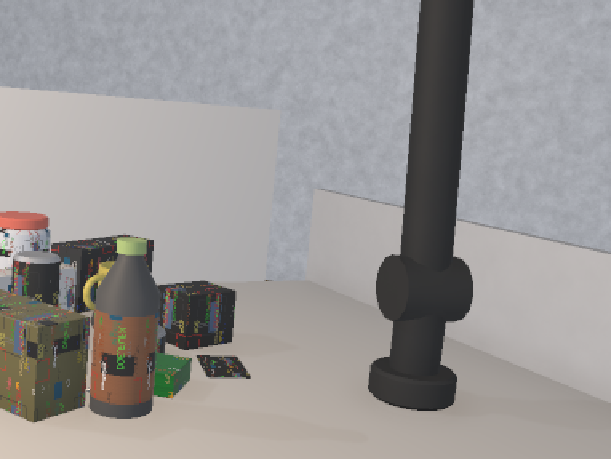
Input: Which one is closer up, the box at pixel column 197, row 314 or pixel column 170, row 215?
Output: the box at pixel column 197, row 314
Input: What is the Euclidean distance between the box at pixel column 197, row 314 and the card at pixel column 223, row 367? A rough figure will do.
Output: 9 cm
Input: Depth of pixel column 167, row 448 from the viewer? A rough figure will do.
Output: 76 cm
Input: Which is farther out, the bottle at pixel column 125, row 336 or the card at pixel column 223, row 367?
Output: the card
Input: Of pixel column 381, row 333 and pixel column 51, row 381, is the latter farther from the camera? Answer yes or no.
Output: no
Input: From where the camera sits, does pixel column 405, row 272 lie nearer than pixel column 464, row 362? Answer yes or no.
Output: yes
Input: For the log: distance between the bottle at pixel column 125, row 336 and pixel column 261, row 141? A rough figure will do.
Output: 98 cm
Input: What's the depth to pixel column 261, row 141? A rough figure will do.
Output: 174 cm
